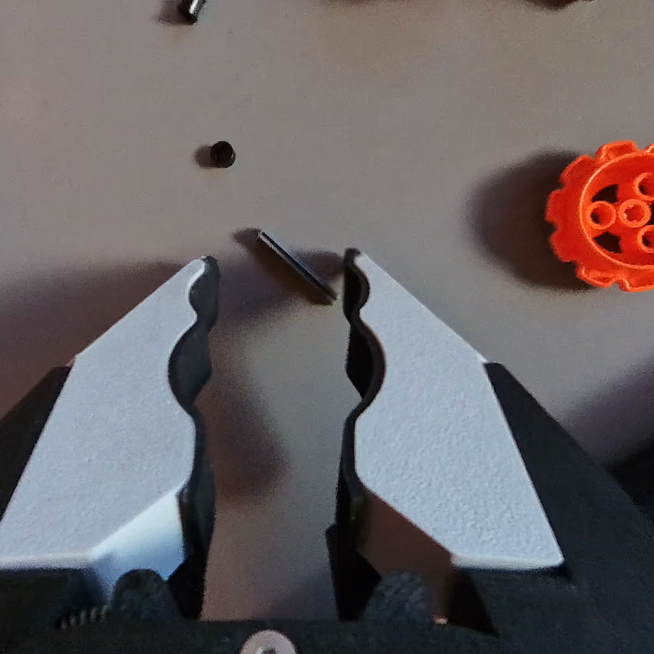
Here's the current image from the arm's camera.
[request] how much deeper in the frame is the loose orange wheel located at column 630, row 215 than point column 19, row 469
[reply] 0.073 m.
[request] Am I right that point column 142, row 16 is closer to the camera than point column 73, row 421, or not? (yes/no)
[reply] No.
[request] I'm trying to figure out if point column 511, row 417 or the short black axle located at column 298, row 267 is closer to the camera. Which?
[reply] Point column 511, row 417.
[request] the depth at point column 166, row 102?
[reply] 0.160 m.
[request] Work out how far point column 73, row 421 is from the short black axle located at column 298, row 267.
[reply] 0.087 m.
